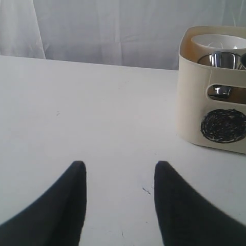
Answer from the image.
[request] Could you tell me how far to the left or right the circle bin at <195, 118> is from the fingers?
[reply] right: 0.119 m
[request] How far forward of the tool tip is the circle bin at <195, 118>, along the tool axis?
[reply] 0.263 m
